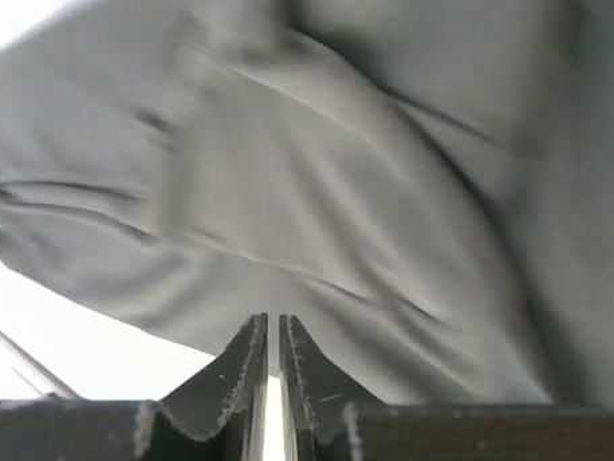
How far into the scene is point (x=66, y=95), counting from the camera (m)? approximately 0.36 meters
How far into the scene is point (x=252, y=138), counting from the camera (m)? approximately 0.25 meters
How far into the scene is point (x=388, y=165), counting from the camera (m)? approximately 0.20 meters
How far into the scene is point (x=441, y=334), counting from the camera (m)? approximately 0.22 meters
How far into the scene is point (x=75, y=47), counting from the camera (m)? approximately 0.33 meters
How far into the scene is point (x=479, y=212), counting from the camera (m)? approximately 0.19 meters
